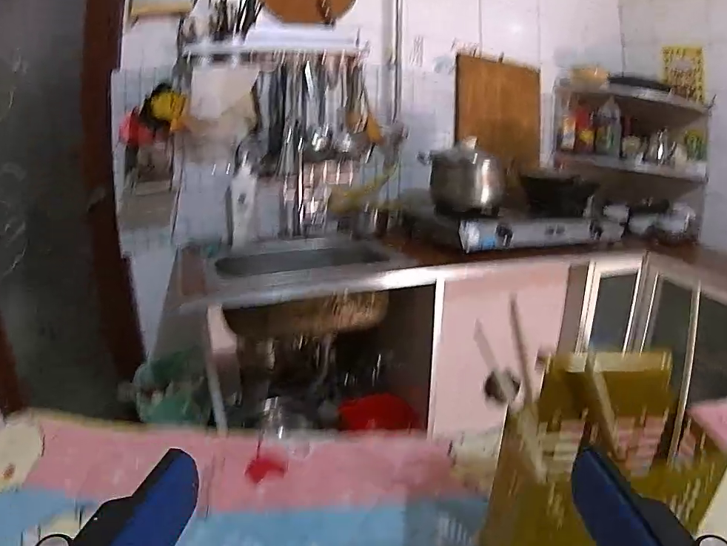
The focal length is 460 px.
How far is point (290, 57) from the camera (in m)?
1.253
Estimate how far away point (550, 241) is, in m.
1.346
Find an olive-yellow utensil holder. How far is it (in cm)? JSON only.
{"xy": [560, 506], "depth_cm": 24.1}
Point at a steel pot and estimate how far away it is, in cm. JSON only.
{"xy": [468, 176], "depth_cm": 129.5}
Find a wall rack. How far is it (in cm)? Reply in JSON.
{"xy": [309, 106], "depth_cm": 132.0}
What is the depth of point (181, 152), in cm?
127.5
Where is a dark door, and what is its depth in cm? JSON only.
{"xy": [35, 172], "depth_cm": 109.6}
